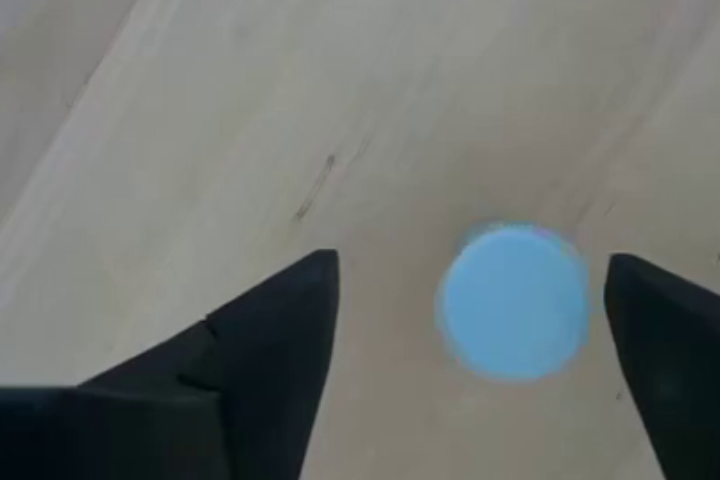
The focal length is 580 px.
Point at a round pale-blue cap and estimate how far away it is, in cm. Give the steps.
Location: (516, 305)
Endpoints: (512, 222), (512, 380)
Apparent span = 380 - 222 = 158 px
True span ≈ 2.7 cm
Depth = focal length * true span / apparent span = 580 * 2.7 / 158 = 9.9 cm
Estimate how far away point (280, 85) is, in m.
0.165
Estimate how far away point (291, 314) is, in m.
0.079
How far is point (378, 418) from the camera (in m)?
0.165
